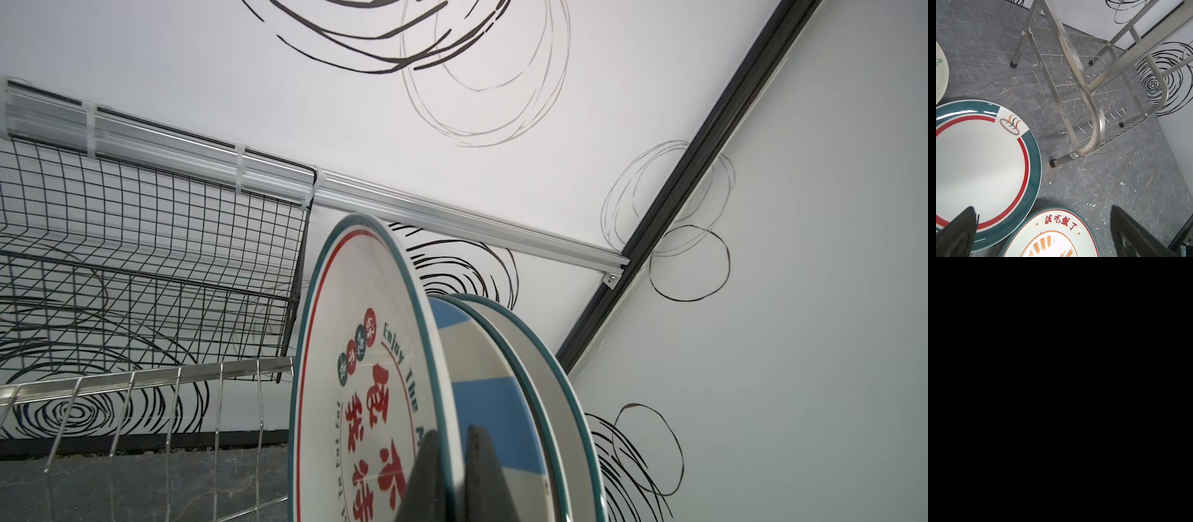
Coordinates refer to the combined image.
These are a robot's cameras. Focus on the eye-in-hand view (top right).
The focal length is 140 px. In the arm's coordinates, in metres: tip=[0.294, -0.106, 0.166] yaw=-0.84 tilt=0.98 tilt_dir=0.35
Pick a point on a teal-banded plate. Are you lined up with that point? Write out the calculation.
Teal-banded plate: pixel (971, 164)
Where the gripper would land if lowered straight down: (993, 206)
Offset right in the picture: about -0.040 m
Offset up in the picture: about 0.056 m
Picture right, in the arm's axes = (cos(yaw), sin(yaw)) = (cos(-0.84), sin(-0.84)) = (0.667, -0.745)
Picture up, in the arm's axes = (-sin(yaw), cos(yaw)) = (0.745, 0.667)
Move = offset right * picture right + offset up * picture up = -0.040 * (0.667, -0.745) + 0.056 * (0.745, 0.667) = (0.015, 0.067) m
Goal = tip + move = (0.294, -0.106) + (0.015, 0.067) = (0.309, -0.039) m
Distance to move = sqrt(0.015^2 + 0.067^2) = 0.069 m
Lined up (within 0.02 m)? 0.069 >= 0.02, so no
